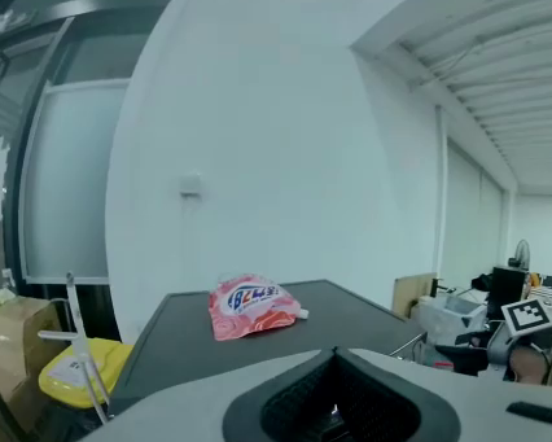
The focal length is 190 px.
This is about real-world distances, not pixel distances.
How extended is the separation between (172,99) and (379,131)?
1.20m

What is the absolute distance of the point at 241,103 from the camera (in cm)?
93.2

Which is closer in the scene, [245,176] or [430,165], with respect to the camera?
[245,176]

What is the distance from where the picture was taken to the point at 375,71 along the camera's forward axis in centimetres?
117.1

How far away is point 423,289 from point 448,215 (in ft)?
3.47

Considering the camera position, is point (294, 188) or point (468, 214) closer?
point (294, 188)

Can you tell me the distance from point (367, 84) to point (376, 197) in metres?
0.80

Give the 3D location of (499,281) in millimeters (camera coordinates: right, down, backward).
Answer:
(2405, 594, -1197)

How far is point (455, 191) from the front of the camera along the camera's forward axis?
1738 millimetres

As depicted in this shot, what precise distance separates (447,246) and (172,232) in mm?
2546

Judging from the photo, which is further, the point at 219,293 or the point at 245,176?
the point at 245,176

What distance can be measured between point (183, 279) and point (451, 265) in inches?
106.80

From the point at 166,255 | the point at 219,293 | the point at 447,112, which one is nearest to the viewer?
the point at 219,293

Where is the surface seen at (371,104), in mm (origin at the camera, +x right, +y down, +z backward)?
(597, -821, -1157)

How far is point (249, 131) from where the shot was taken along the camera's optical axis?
94.7 cm

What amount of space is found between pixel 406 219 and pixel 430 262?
0.58m

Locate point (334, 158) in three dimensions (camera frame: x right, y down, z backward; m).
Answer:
(0.322, -0.364, -1.078)

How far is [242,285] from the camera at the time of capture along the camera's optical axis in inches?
19.83

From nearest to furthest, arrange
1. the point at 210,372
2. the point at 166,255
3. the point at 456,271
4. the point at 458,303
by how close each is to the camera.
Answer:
1. the point at 210,372
2. the point at 166,255
3. the point at 458,303
4. the point at 456,271

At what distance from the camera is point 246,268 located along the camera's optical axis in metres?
0.94

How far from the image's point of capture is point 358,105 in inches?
44.24

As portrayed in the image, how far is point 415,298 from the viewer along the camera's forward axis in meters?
1.26

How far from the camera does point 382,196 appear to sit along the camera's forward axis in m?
1.19
